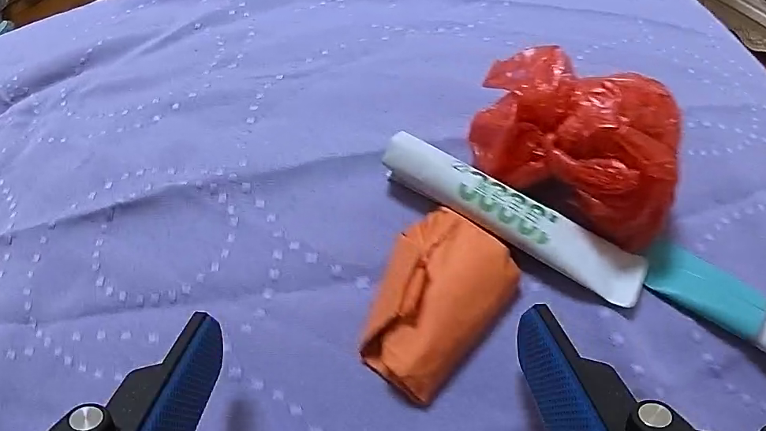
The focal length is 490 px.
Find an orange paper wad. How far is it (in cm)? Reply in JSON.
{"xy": [447, 282], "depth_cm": 13.0}
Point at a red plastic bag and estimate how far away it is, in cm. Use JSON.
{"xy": [605, 136], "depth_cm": 13.1}
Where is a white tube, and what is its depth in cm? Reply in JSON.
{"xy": [504, 211], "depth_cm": 14.6}
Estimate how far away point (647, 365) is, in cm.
11.9
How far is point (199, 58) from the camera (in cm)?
24.0
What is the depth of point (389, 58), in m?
0.224
